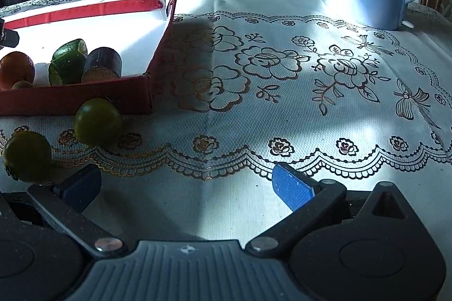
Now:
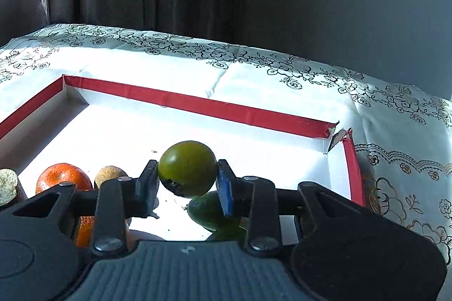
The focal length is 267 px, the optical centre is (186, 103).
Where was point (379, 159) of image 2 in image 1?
[220, 17]
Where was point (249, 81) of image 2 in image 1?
hidden
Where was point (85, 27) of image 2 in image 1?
[6, 7]
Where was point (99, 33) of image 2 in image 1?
[17, 7]
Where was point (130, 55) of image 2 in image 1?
[35, 9]
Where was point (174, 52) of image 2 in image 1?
[70, 0]
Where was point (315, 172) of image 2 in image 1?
[153, 30]
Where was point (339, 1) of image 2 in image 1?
out of view
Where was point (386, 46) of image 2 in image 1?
out of view
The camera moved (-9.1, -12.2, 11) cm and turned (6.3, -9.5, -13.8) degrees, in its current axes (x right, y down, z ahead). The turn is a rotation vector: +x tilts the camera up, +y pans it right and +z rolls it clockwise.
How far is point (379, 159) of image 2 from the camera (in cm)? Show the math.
Same point in image 1: (220, 17)
Lens distortion: too large to triangulate
Depth by eye ~ 24.2 cm
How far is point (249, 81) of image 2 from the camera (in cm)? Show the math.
Same point in image 1: hidden, so can't triangulate
Depth by eye ~ 38.0 cm
